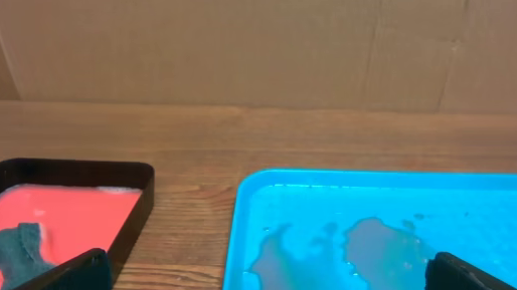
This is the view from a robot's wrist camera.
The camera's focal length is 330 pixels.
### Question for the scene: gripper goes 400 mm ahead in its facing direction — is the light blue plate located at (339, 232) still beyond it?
no

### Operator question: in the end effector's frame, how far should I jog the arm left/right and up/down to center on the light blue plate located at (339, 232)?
7.2 cm to the right, 15.0 cm down

